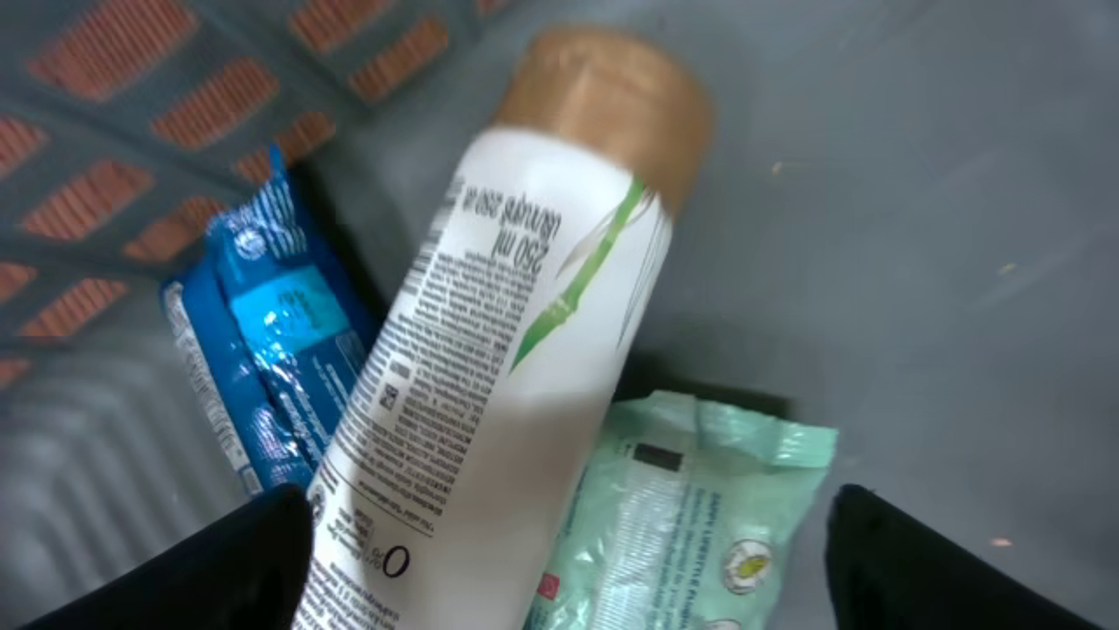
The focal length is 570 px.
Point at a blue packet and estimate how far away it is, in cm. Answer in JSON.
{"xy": [305, 322], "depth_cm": 13.7}
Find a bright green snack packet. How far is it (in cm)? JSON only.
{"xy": [705, 473], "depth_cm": 13.2}
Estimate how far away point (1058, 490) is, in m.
0.144
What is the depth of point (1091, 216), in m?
0.144
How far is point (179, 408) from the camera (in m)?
0.175
